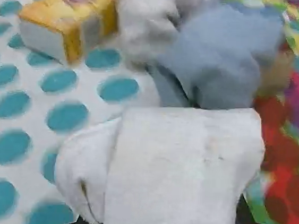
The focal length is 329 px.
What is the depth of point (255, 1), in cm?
29.2
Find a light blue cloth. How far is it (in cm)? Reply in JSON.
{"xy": [220, 57], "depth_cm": 15.4}
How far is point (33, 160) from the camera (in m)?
0.165
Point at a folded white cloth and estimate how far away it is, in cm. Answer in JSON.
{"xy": [177, 174], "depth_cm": 10.1}
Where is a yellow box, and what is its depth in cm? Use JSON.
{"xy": [71, 15], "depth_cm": 21.1}
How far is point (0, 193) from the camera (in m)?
0.150
